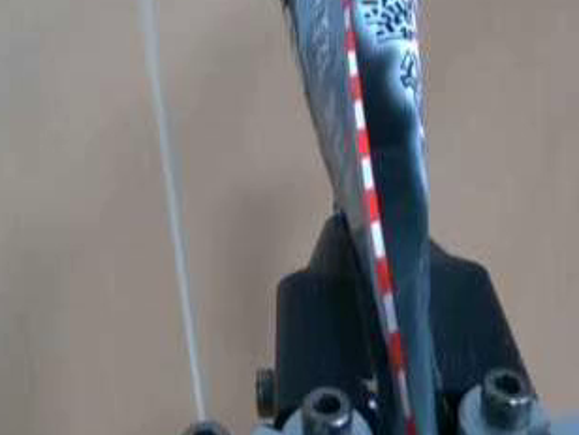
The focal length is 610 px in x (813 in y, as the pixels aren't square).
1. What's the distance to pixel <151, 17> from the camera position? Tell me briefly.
Roughly 0.383m.
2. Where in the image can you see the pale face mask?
I don't see a pale face mask.
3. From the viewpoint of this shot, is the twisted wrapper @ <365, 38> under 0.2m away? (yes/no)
Yes
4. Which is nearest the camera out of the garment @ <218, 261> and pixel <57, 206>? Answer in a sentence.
The camera can't see the garment from here.
